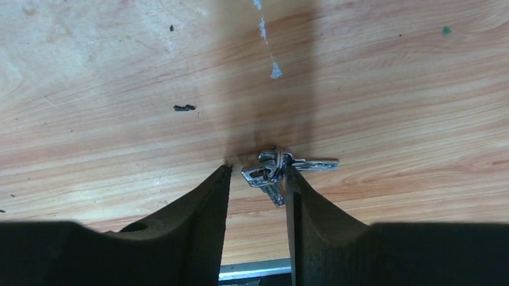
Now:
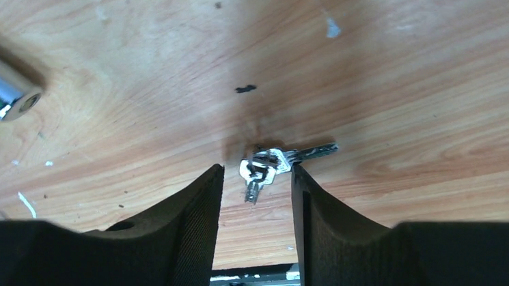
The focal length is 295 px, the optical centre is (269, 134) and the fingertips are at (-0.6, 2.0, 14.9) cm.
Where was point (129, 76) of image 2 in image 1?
[48, 74]
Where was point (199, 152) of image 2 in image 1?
[119, 161]
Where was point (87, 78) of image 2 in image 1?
out of view
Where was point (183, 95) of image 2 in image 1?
[113, 103]
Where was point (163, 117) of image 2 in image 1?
[84, 121]
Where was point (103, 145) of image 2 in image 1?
out of view
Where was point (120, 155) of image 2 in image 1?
[15, 156]
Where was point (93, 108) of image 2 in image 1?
out of view
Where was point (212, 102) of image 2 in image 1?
[145, 114]
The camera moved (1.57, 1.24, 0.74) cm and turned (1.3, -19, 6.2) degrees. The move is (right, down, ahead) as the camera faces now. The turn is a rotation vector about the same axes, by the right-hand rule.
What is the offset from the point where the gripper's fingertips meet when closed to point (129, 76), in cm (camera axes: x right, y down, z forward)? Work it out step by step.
In image 1: (48, 74)
Lens distortion: small
Without the rotation = (48, 74) rotated by (-1.3, 19, -6.2) degrees = (171, 106)
Parallax in x = 171 - 129 = 42 px
Pixels from centre = 171 - 269 = -98 px
Depth = (focal length * move right - pixels from centre * move ahead) / parallax = (295 * 1.57 - (-98) * 0.74) / 42 = (463.15 - (-72.52)) / 42 = 535.67 / 42 = 12.8 cm
Right of the camera = (x - centre x) * depth / focal length = (129 - 269) * 12.8 / 295 = -6.1 cm
Down from the camera = (y - centre y) * depth / focal length = (76 - 134) * 12.8 / 295 = -2.5 cm
From the fingertips = (right, down, depth) - fingertips = (-6.1, -2.5, 12.8) - (-0.6, 2.0, 14.9) = (-5.5, -4.5, -2.1) cm
Is that point where the fingertips would close? no
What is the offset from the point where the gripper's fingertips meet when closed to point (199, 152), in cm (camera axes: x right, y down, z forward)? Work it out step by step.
In image 1: (119, 161)
Lens distortion: small
Without the rotation = (119, 161) rotated by (-1.3, 19, -6.2) degrees = (231, 174)
Parallax in x = 231 - 199 = 32 px
Pixels from centre = 231 - 269 = -38 px
Depth = (focal length * move right - pixels from centre * move ahead) / parallax = (295 * 1.57 - (-38) * 0.74) / 32 = (463.15 - (-28.12)) / 32 = 491.27 / 32 = 15.4 cm
Right of the camera = (x - centre x) * depth / focal length = (199 - 269) * 15.4 / 295 = -3.7 cm
Down from the camera = (y - centre y) * depth / focal length = (152 - 134) * 15.4 / 295 = 0.9 cm
From the fingertips = (right, down, depth) - fingertips = (-3.7, 0.9, 15.4) - (-0.6, 2.0, 14.9) = (-3.1, -1.1, 0.5) cm
Is that point where the fingertips would close? maybe
